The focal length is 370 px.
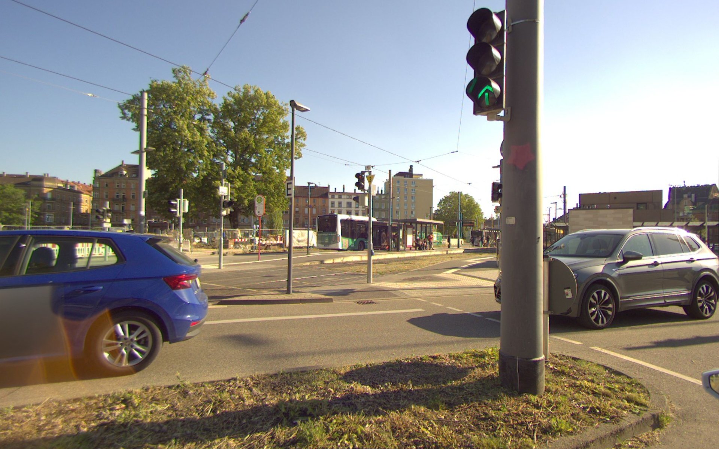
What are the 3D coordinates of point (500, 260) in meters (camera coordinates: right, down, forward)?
(1.21, 0.28, 3.23)

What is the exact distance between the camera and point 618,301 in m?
6.13

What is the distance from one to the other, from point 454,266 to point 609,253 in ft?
31.9

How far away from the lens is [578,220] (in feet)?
62.2

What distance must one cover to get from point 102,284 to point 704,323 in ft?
28.6

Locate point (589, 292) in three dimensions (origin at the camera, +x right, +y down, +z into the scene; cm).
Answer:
(374, 102, 605)

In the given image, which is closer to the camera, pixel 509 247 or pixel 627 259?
pixel 509 247

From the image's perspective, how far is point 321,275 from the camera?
13630 mm

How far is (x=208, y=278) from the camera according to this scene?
162 inches

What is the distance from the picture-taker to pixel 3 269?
3748mm

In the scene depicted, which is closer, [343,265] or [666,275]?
[666,275]

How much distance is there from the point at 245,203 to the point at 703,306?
5198 centimetres

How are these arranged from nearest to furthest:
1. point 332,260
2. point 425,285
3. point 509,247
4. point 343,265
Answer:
point 509,247 < point 425,285 < point 343,265 < point 332,260

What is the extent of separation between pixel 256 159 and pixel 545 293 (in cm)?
4481

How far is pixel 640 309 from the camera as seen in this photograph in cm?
753

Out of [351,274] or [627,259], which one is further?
[351,274]

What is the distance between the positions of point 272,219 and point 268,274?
52.9m

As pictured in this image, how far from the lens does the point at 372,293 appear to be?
964cm

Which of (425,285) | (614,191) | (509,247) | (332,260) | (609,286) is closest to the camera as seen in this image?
(509,247)

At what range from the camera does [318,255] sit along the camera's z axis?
72.3ft

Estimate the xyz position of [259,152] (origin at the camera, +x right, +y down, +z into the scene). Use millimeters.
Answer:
(-12603, -8775, 45340)

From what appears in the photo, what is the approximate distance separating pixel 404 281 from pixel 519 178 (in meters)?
8.61

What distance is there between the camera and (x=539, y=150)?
310 centimetres
